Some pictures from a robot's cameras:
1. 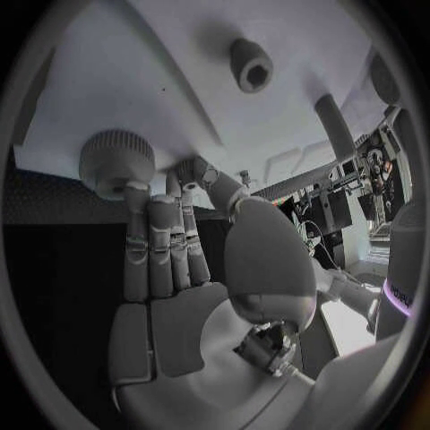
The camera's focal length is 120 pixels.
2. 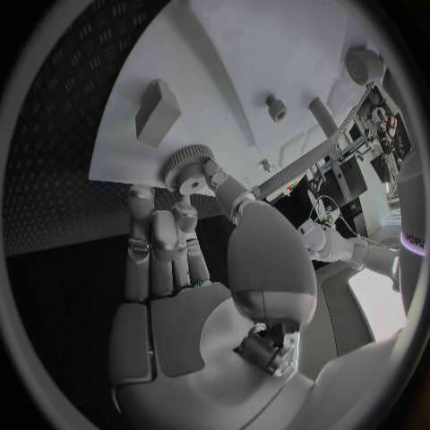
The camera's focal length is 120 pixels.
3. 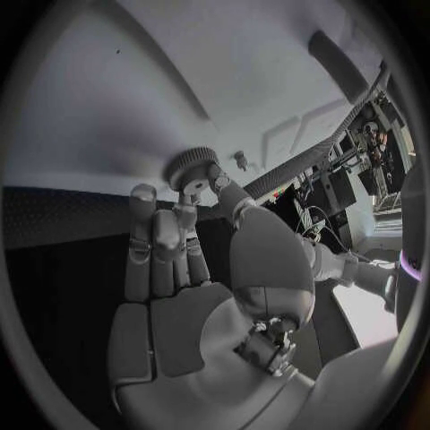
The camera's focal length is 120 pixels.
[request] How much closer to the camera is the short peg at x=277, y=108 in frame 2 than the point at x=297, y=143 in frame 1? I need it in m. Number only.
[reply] 0.06
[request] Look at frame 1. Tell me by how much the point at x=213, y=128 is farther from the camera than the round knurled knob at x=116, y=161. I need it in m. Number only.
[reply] 0.03
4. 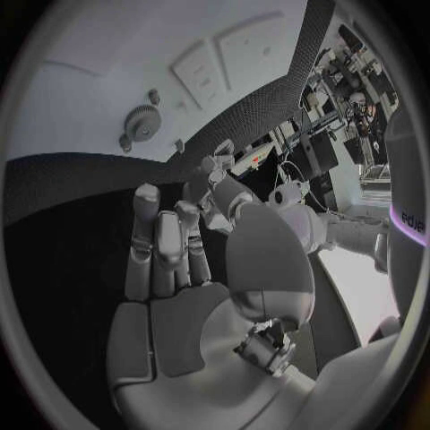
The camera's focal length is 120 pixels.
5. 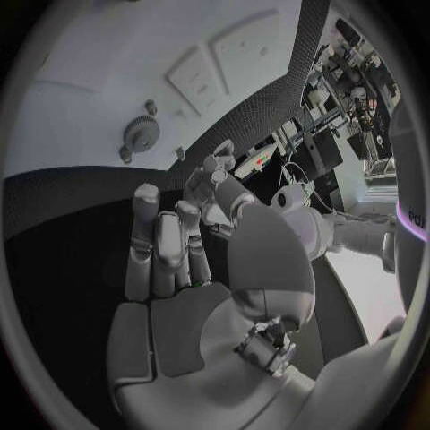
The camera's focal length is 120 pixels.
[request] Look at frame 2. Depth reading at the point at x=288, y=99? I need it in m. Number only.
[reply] 0.08
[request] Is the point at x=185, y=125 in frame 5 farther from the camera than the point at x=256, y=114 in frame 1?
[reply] Yes.
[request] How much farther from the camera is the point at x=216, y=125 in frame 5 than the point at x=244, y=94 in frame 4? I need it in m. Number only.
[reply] 0.06
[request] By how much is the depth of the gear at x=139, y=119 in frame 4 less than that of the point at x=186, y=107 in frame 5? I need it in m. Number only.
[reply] 0.04
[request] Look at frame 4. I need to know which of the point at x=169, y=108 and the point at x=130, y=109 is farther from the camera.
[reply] point at x=169, y=108
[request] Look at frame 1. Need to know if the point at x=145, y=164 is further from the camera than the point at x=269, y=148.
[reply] No.
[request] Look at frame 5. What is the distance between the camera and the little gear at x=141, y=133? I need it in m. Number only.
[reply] 0.15
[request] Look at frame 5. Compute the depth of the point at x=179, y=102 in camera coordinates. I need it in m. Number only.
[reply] 0.16
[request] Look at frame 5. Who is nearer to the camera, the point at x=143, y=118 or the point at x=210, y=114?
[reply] point at x=143, y=118
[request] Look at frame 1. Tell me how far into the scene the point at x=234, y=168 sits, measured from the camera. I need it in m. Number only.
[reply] 0.16
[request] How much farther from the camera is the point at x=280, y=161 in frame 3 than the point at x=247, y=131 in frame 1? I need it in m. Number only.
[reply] 0.15
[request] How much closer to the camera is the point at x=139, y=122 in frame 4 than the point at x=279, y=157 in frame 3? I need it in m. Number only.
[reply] 0.06
